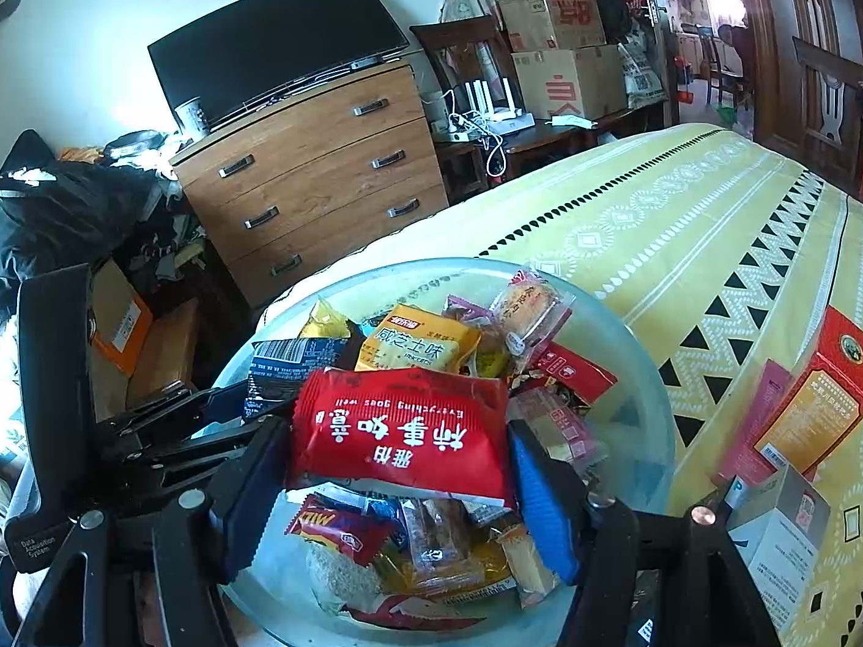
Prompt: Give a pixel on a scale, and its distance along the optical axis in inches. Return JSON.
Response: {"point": null, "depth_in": null}

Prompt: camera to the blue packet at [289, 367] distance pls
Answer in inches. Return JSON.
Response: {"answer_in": 7.4}

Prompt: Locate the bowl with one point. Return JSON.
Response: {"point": [635, 349]}

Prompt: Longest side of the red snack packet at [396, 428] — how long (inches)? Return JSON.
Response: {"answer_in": 2.5}

